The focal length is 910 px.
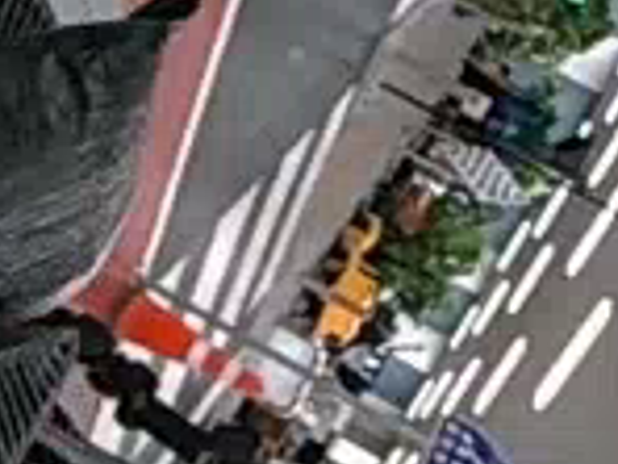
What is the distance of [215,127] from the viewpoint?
3.985 meters

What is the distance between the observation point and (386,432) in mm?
7708

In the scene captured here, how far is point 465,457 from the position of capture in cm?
392.4

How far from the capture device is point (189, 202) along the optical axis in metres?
4.279

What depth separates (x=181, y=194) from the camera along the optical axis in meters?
4.070

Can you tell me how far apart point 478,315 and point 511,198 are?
139.5cm

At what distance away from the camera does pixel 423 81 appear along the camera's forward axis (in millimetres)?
7453

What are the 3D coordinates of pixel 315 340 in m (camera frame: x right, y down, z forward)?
(0.067, 0.952, 7.990)

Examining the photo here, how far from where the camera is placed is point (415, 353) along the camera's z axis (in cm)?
846.4

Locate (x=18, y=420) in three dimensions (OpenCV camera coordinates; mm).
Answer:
(-64, 41, 204)

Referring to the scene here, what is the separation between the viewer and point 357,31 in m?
5.436

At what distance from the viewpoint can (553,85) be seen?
319.05 inches

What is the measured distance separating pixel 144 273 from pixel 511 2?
4.694 m

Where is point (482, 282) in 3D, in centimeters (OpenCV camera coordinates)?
(168.4, 48.4, 868.8)
